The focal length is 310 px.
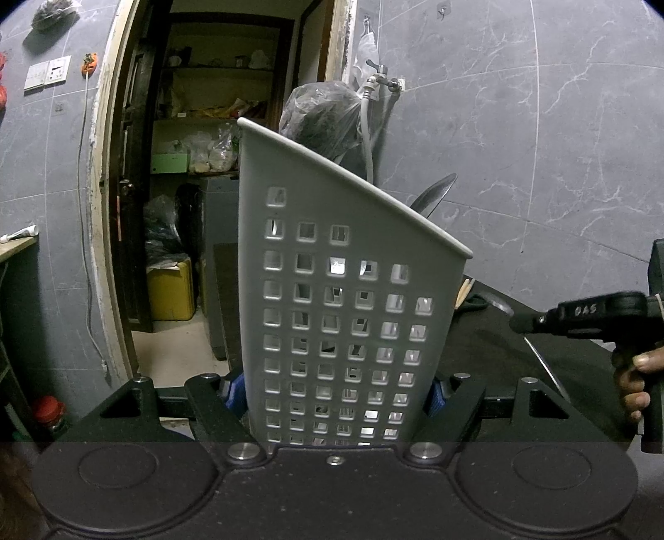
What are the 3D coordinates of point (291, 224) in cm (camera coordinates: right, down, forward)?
(-1.3, -1.8, 9.0)

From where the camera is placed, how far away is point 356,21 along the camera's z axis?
2.525 feet

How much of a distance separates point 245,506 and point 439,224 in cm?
72.3

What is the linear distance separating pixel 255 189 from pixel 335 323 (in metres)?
0.049

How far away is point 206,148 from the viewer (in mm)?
1843

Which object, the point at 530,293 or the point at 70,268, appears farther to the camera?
the point at 70,268

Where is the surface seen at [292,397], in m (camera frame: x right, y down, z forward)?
(-0.016, 0.042, 0.111)

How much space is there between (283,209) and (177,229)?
185.7 cm

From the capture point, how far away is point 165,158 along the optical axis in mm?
1656

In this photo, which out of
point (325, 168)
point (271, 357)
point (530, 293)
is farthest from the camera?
point (530, 293)

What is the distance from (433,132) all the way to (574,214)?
0.416 m

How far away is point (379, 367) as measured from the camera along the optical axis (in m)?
0.106

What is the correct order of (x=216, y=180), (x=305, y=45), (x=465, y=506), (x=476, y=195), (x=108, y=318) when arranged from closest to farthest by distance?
(x=465, y=506) → (x=476, y=195) → (x=108, y=318) → (x=216, y=180) → (x=305, y=45)

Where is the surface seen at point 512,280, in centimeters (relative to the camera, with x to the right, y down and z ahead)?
(32.8, -1.1, 51.1)

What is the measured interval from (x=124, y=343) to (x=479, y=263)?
1.105 m

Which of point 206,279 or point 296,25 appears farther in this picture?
point 296,25

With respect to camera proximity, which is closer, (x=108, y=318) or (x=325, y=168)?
(x=325, y=168)

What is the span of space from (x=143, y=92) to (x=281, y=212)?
1740 millimetres

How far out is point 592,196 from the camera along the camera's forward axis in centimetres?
34.2

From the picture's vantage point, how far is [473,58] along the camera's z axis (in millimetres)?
500

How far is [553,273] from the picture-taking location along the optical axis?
42.8cm

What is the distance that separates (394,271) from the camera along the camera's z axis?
0.094 m

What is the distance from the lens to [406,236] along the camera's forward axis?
9.0cm
